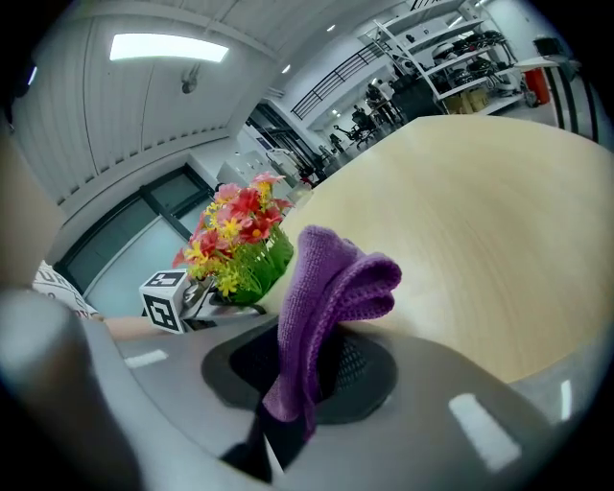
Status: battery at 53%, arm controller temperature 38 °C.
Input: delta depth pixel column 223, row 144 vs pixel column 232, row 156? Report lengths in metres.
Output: 0.47 metres
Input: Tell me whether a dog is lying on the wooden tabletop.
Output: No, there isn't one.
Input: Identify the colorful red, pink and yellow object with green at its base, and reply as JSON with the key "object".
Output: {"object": "bunch of flowers"}
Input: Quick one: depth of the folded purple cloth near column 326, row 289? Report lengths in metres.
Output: 0.08 metres
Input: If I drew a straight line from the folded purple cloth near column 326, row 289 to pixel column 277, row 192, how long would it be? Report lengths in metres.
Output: 2.67 metres
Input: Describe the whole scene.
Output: A purple cloth is held up close to the camera by a gripper, beside a large light wood table. Bright flowers and a white cube with black-and-white markers are to the left. Behind them is a big white indoor workspace with shelves, a railing and ceiling lights.
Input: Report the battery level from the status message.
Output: The battery level is 53%.
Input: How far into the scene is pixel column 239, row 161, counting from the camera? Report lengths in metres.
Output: 2.12 metres
